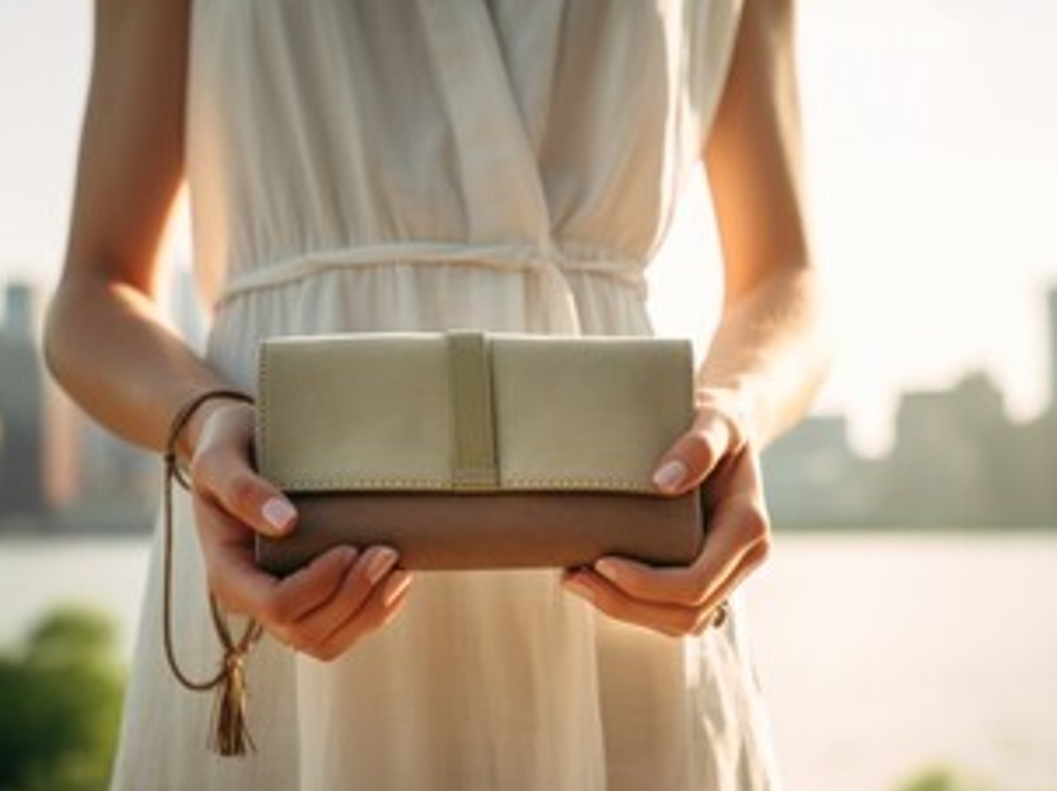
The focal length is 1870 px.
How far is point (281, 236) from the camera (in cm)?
114.7
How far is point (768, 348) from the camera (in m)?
1.139
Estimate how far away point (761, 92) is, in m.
1.250
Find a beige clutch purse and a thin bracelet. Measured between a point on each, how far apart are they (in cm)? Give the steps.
Beige clutch purse: pixel (477, 449), depth ≈ 101.3 cm
Thin bracelet: pixel (232, 645), depth ≈ 104.1 cm
Difference across the image ≈ 17.6 cm
Depth difference = 104.1 − 101.3 = 2.8 cm
Total distance = √(difference across the image² + depth difference²) = √(17.6² + 2.8²) = 17.8 cm
